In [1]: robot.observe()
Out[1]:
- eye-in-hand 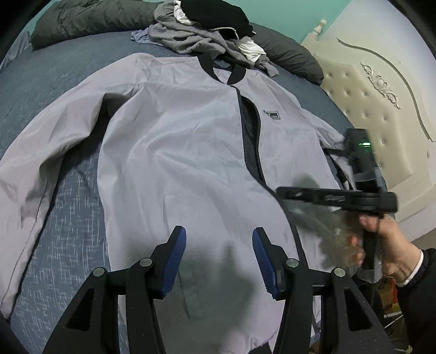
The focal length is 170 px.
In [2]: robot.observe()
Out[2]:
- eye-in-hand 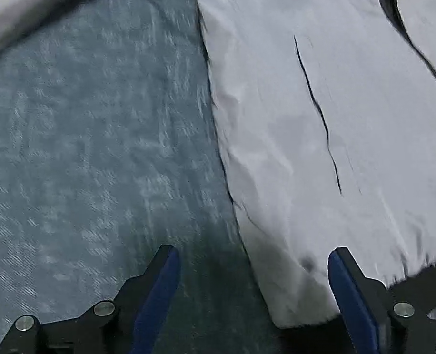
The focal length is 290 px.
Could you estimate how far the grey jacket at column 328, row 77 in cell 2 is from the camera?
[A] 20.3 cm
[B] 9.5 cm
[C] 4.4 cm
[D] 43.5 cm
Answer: [A] 20.3 cm
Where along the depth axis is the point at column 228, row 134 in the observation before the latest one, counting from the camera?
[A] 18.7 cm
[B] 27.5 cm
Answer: [B] 27.5 cm
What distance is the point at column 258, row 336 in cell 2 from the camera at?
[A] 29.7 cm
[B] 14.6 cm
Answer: [B] 14.6 cm
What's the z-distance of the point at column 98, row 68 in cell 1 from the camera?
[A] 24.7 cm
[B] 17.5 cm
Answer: [A] 24.7 cm
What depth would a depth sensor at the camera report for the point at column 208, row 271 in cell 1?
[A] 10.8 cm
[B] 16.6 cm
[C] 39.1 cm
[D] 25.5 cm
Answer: [B] 16.6 cm
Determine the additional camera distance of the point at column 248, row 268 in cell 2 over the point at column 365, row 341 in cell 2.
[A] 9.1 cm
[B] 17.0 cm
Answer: [A] 9.1 cm
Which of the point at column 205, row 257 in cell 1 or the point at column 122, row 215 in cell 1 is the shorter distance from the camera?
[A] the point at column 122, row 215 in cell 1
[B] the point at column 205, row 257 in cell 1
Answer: [A] the point at column 122, row 215 in cell 1
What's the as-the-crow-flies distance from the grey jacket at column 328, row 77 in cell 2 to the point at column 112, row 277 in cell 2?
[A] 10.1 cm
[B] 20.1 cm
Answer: [B] 20.1 cm
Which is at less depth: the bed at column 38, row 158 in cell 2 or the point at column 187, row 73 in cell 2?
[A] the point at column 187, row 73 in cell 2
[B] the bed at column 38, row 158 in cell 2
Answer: [B] the bed at column 38, row 158 in cell 2
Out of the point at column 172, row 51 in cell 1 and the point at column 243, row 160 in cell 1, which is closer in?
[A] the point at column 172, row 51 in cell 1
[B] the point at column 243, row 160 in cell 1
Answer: [B] the point at column 243, row 160 in cell 1
